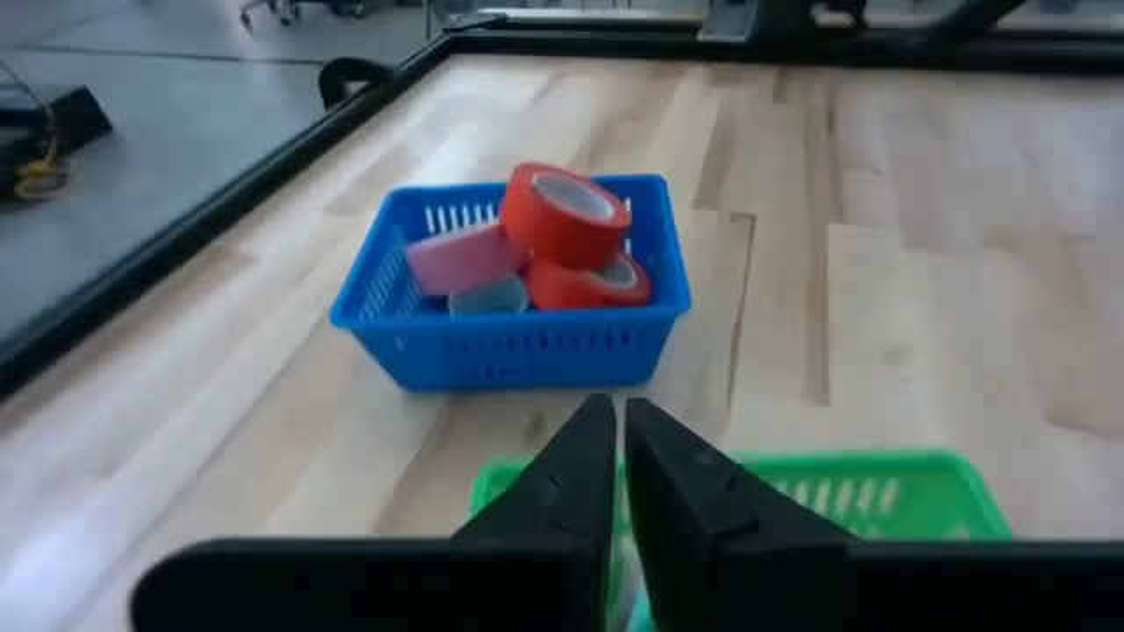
Hey, how wide's the red tape roll at column 564, row 216?
Answer: 5.7 centimetres
How far off is the red tape roll at column 564, row 216 from whoever took this picture?
Answer: 25.1 centimetres
How far is it from the blue bin at column 575, row 348 over to the red tape roll at column 564, row 216?
Answer: 5.8 centimetres
